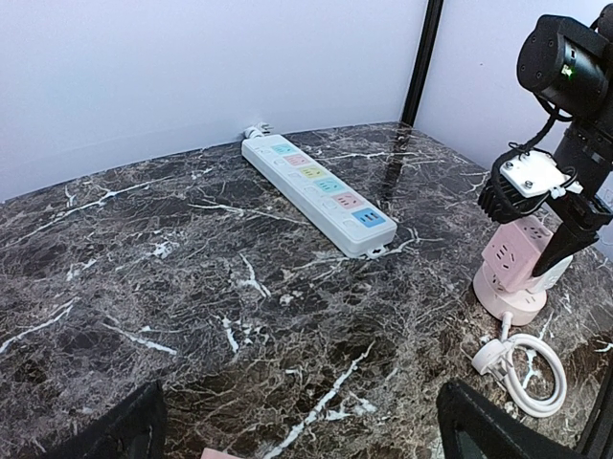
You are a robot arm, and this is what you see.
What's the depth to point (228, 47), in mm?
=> 522
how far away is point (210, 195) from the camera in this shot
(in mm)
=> 465
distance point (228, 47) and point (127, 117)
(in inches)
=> 8.6
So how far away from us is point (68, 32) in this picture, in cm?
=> 35.1
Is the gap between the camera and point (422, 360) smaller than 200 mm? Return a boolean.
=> false
